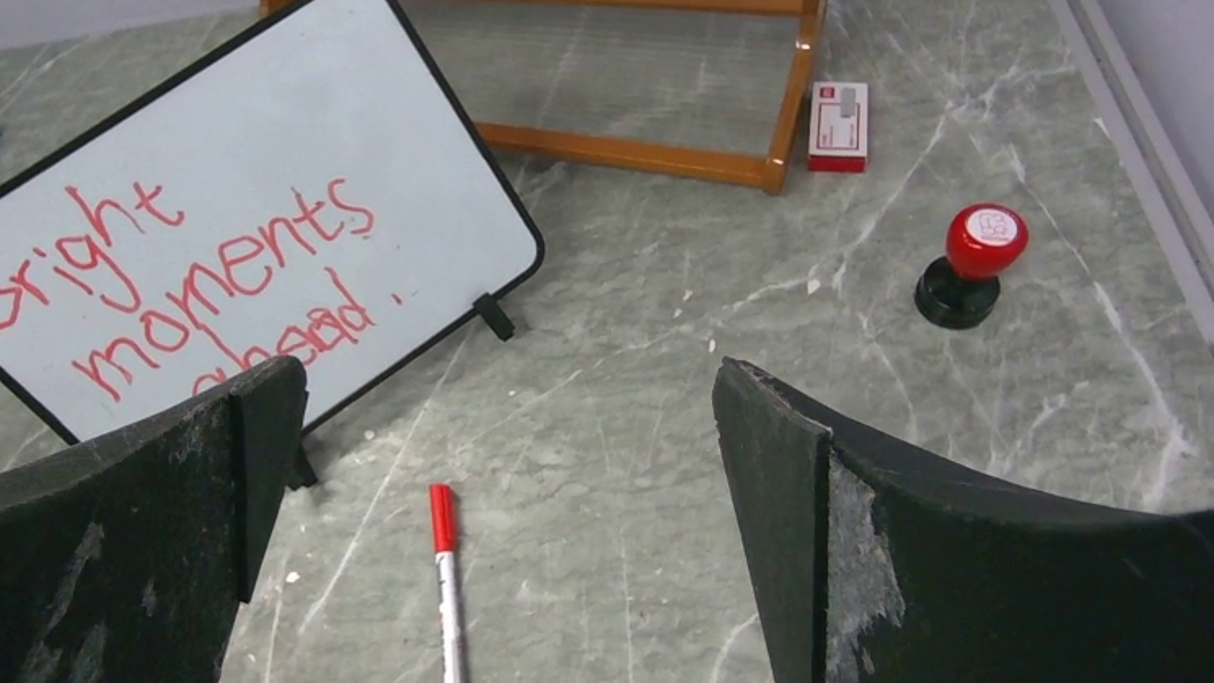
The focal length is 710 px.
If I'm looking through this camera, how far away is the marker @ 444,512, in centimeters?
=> 41
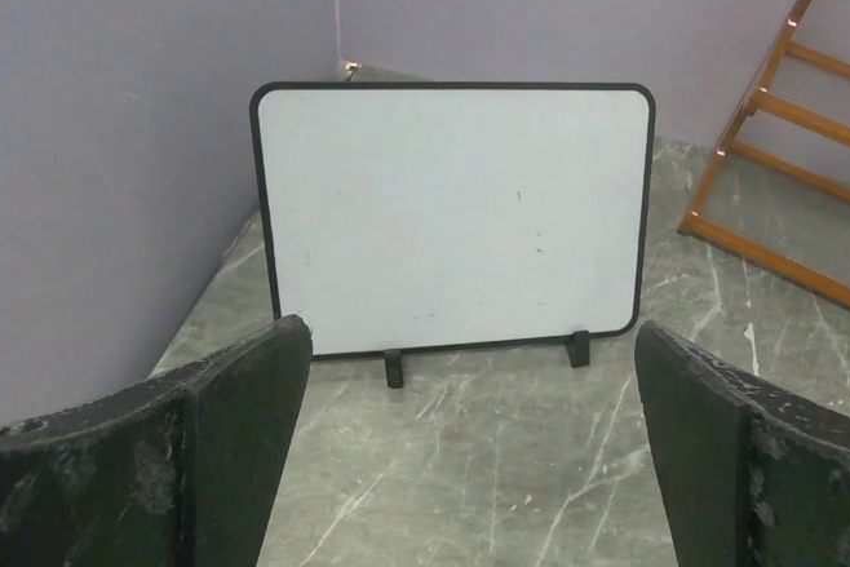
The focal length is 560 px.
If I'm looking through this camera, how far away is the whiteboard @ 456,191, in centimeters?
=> 42
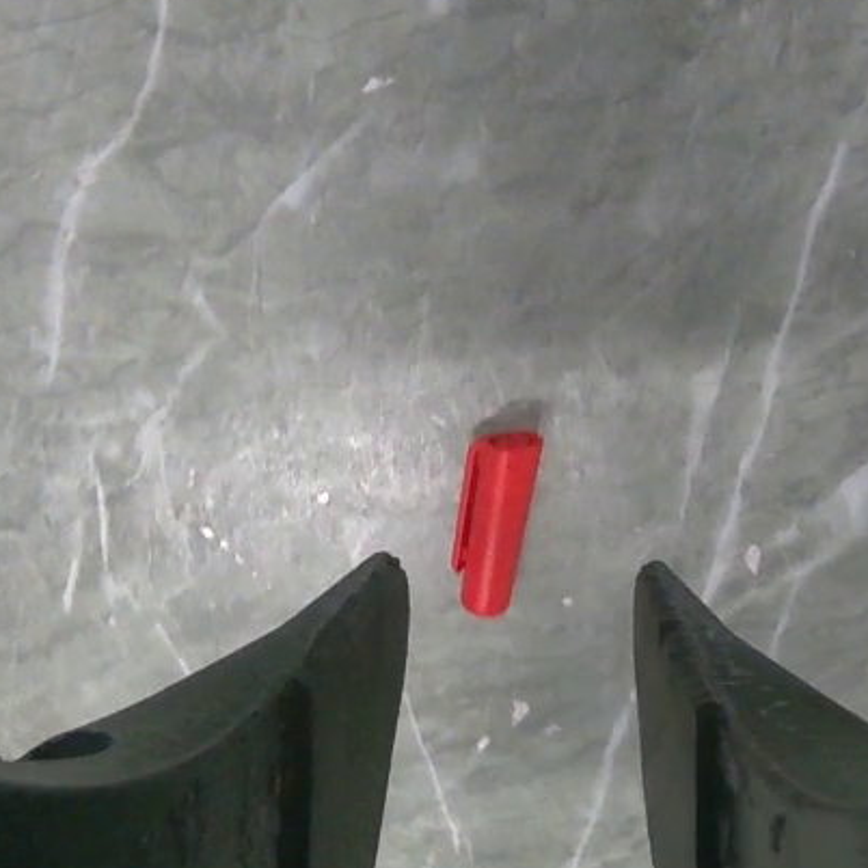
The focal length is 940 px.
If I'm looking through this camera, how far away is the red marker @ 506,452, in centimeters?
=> 19
